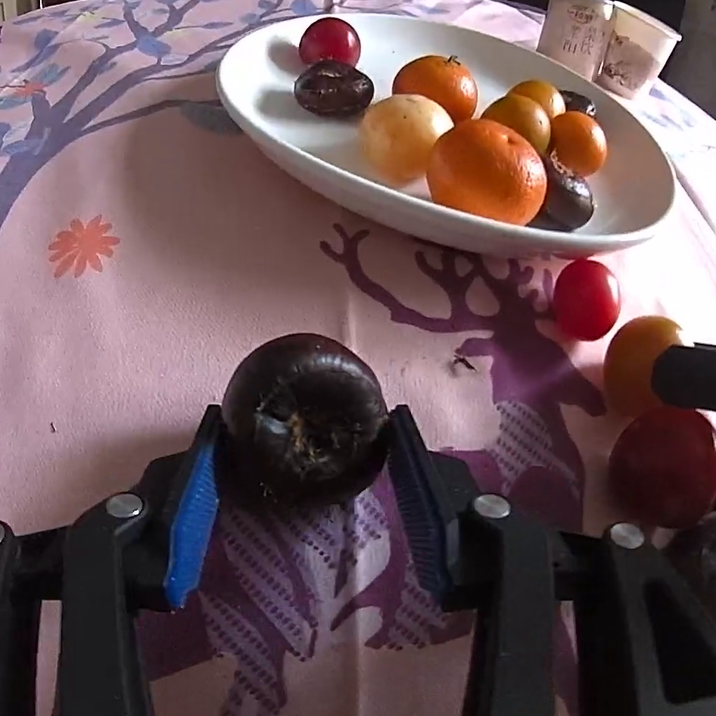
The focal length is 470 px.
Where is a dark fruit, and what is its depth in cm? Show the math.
Position in the image: (306, 415)
Edges: (224, 418), (385, 423)
Apparent span = √((385 − 224)² + (423 − 418)²) = 161 px
True span ≈ 3.8 cm
Depth = focal length × true span / apparent span = 470 × 3.8 / 161 = 11.1 cm
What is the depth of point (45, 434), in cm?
12.5
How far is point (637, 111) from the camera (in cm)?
31.3
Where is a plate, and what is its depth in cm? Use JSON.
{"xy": [264, 49], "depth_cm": 24.8}
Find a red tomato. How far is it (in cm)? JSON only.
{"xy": [587, 288], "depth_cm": 14.5}
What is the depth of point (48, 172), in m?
0.205
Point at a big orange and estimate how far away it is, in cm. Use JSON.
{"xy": [487, 169], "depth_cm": 14.7}
